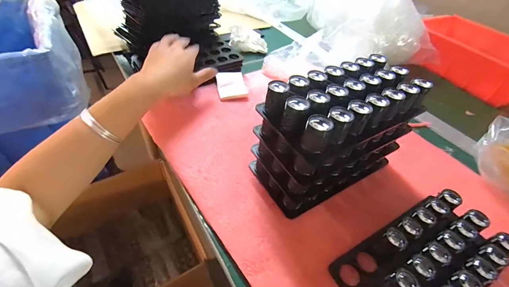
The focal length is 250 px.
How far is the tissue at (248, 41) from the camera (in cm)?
60.8
